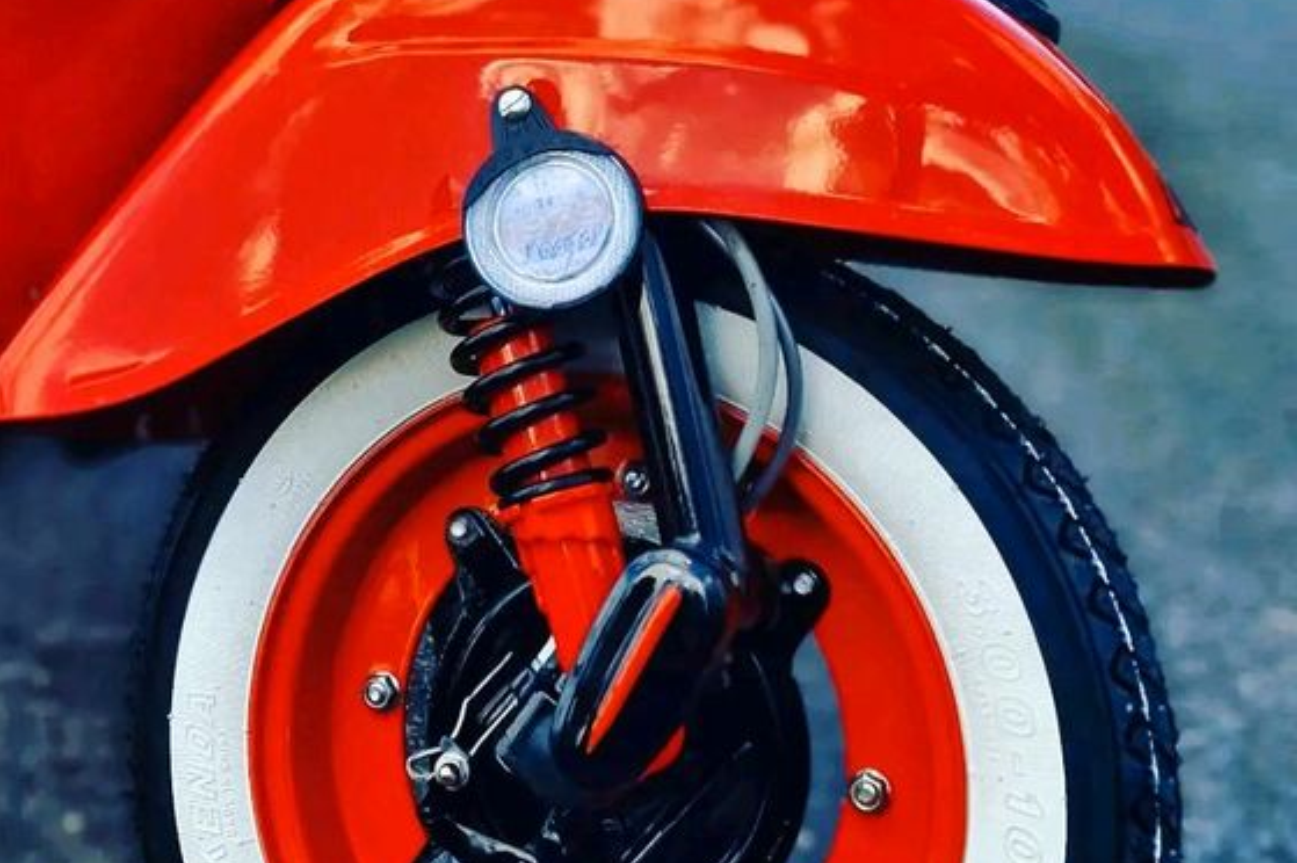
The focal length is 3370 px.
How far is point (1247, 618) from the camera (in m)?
1.996
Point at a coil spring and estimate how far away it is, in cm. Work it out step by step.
Pixel: (511, 379)
Edges: (455, 260), (564, 490)
Apparent span = √((564 - 455)² + (490 - 260)²) = 255 px
True span ≈ 10.1 cm
Depth = focal length × true span / apparent span = 3370 × 10.1 / 255 = 133.5 cm
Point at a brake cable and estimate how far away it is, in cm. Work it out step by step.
Pixel: (769, 370)
Edges: (732, 221), (762, 504)
Apparent span = √((762 - 732)² + (504 - 221)²) = 285 px
True span ≈ 11.1 cm
Depth = focal length × true span / apparent span = 3370 × 11.1 / 285 = 131.3 cm
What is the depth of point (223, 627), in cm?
140.2
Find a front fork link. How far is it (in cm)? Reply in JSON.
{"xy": [602, 611], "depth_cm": 129.6}
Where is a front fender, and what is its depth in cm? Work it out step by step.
Pixel: (622, 63)
Edges: (103, 221), (1077, 73)
Apparent span = √((1077 - 103)² + (221 - 73)²) = 985 px
True span ≈ 39.9 cm
Depth = focal length × true span / apparent span = 3370 × 39.9 / 985 = 136.5 cm
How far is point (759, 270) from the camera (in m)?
1.325
